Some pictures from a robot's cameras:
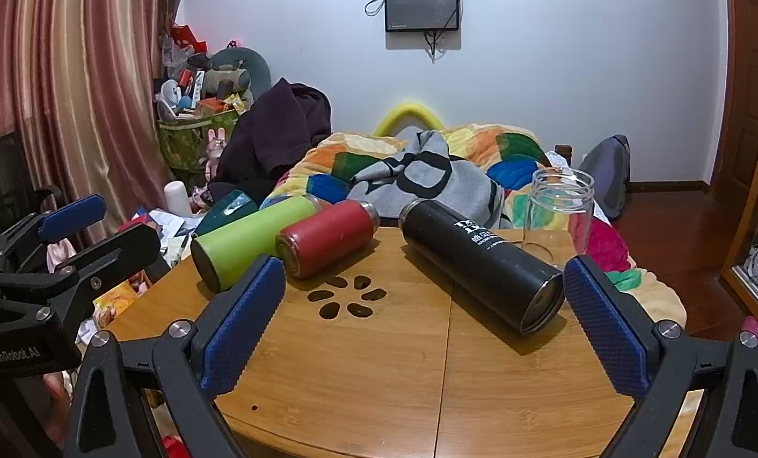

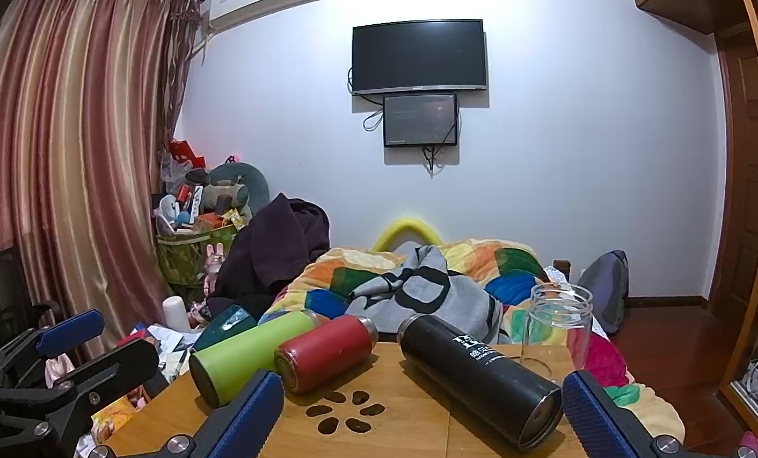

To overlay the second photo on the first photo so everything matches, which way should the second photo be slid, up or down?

up

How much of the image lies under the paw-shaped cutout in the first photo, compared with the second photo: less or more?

more

